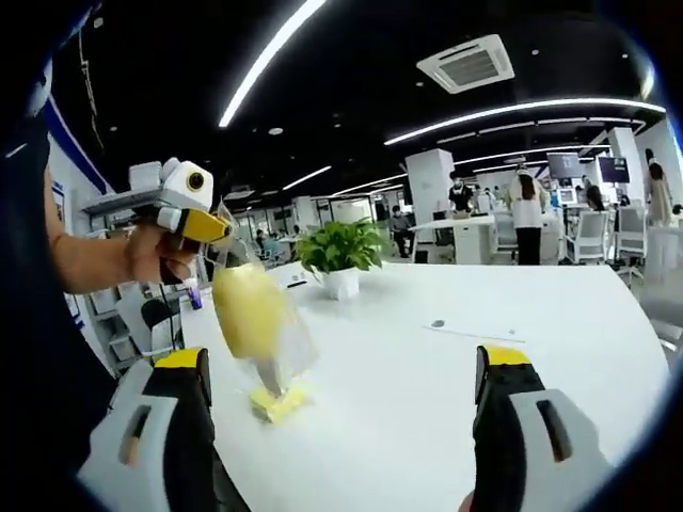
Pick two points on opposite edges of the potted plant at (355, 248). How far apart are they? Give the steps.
True size ≈ 28.9 cm
Opposite edges: (320, 272), (378, 233)
Size in the image = √((378 − 320)² + (272 − 233)²) = 70 px
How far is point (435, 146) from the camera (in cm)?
467.5
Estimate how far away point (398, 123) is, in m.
3.436
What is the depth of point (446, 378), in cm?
35.8
